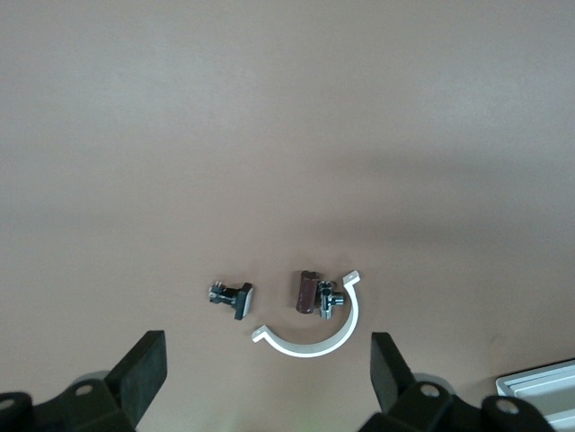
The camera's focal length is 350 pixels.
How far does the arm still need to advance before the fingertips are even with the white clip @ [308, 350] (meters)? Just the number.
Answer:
0.389
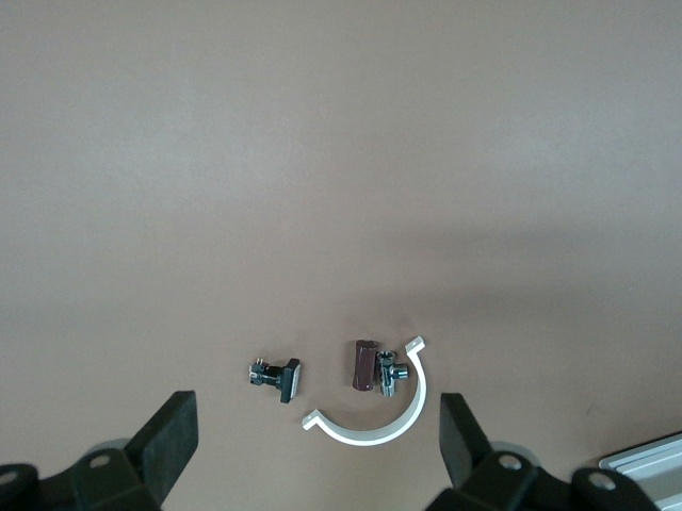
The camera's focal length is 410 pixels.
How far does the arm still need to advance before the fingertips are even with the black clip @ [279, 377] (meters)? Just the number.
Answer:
0.365
